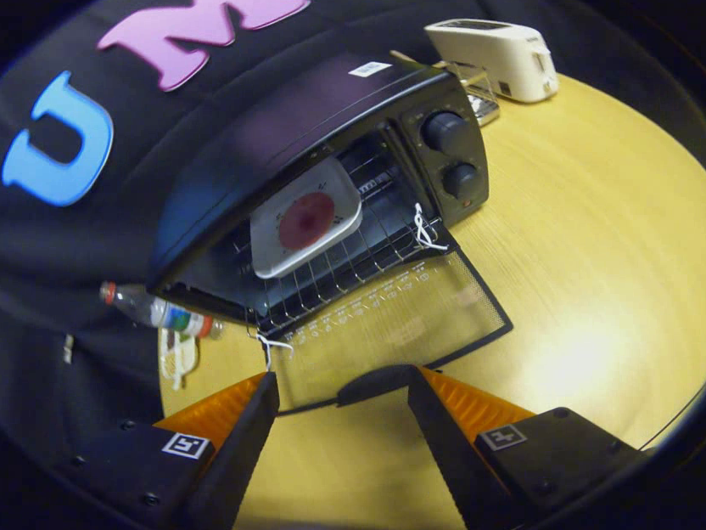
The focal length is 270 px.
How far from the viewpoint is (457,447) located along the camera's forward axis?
7.3cm

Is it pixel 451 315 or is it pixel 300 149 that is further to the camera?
pixel 451 315

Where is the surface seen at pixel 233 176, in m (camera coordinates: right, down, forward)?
(-0.092, -0.078, 0.186)

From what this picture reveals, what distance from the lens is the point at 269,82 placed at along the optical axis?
0.413 metres

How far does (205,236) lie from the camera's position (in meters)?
0.173

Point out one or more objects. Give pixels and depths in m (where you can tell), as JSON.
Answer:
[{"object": "white toaster", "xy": [495, 54]}, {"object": "white plate", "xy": [305, 218]}, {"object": "plastic bottle", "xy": [160, 313], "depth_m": 0.324}, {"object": "black toaster oven", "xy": [300, 126], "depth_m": 0.171}, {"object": "wooden table", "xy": [597, 271]}, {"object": "wire rack", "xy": [334, 267]}]

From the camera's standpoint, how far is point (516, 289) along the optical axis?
233mm

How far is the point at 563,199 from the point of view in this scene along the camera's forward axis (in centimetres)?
24.6

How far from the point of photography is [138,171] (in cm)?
42.0

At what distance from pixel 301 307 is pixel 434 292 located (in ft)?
0.453

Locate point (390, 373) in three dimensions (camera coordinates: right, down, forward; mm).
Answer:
(37, 120, 244)

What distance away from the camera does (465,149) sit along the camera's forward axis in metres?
0.188

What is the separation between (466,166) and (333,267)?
6.77 inches

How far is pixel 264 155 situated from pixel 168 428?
198 millimetres

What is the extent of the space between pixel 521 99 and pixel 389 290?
1.457 feet

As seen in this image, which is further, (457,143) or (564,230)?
(564,230)

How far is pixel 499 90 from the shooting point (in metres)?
0.326

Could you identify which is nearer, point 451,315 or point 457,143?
point 457,143
